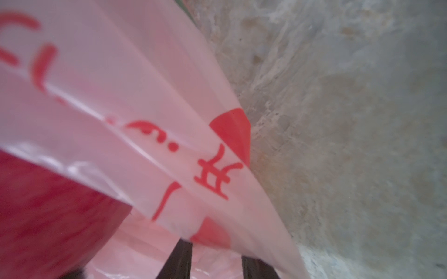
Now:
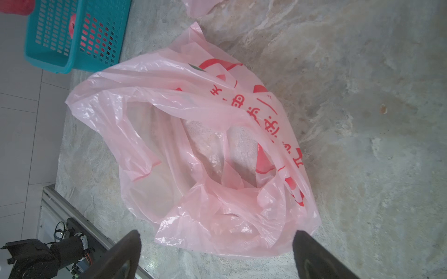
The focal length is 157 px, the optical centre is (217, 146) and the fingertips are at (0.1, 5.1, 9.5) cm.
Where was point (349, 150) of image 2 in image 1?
[386, 82]
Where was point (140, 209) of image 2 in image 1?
out of view
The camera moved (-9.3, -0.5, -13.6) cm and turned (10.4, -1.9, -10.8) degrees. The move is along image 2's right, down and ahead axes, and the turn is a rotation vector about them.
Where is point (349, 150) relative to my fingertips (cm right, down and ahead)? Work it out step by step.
Same point in image 1: (386, 82)
Lens distortion: small
Without the rotation = (386, 82) rotated by (-10.4, 1.9, 10.8) degrees = (397, 144)
Parallax in x = 397 - 349 = 48 px
Pixels from centre = 397 - 217 = 180 px
Depth = (focal length × move right - pixels from centre × move ahead) / parallax = (157 × (-9.3) - 180 × (-13.6)) / 48 = (-1460.1 - (-2448)) / 48 = 987.9 / 48 = 20.6 cm
Right of the camera ≈ 17.5 cm
Down from the camera ≈ 0.5 cm
Offset = (right, down, depth) - fingertips = (17.5, 0.5, 20.6) - (0.1, 5.1, 9.5) = (17.4, -4.6, 11.1) cm
Between the fingers? no
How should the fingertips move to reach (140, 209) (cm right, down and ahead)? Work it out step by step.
Same point in image 1: out of view, so can't triangulate
Depth ≈ 24.6 cm
Right of the camera ≈ -11.9 cm
Down from the camera ≈ 9.2 cm
Offset = (right, down, depth) - fingertips = (-11.9, 9.2, 24.6) - (0.1, 5.1, 9.5) = (-12.0, 4.1, 15.1) cm
Between the fingers? no
